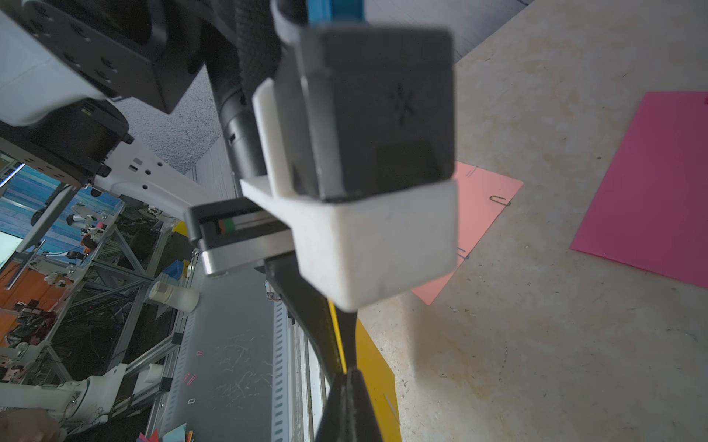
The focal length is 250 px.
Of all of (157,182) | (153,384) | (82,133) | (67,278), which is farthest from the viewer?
(67,278)

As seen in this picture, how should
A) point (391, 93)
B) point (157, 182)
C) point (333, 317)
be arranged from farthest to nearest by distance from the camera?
1. point (157, 182)
2. point (333, 317)
3. point (391, 93)

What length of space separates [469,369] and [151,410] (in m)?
0.79

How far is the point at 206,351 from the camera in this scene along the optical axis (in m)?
0.60

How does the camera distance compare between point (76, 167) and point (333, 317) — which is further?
point (76, 167)

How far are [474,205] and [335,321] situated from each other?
1.065 feet

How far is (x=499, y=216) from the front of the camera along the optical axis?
0.34 metres

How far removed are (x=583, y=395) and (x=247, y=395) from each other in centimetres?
48.8

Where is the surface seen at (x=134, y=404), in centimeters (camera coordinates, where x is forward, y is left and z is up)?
(64.2, 55.9, -41.0)

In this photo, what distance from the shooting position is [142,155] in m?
0.31

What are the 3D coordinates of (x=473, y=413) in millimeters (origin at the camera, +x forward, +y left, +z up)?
(265, -133, -178)

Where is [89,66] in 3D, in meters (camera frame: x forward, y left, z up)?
(0.131, 0.137, 0.083)

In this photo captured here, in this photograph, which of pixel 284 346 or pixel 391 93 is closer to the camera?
pixel 391 93

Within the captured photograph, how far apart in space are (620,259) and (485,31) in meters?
0.48

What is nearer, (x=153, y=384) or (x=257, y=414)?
(x=257, y=414)

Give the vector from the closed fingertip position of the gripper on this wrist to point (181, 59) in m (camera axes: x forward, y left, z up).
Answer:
(0.026, 0.083, 0.131)

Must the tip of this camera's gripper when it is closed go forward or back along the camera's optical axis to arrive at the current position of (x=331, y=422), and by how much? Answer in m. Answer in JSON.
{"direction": "back", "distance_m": 0.027}

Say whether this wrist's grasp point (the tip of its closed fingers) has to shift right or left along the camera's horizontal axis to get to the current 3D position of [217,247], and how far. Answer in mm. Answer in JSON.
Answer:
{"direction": "left", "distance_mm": 51}

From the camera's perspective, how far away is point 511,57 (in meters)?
0.44

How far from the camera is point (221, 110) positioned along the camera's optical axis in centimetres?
12.5

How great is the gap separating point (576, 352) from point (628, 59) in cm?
36.5

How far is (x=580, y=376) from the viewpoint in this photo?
232mm

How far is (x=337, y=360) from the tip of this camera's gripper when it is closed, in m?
0.02

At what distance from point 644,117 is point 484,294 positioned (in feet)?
0.87

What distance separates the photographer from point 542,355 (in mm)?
254

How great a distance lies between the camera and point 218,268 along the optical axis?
0.308ft

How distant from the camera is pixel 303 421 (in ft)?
1.22
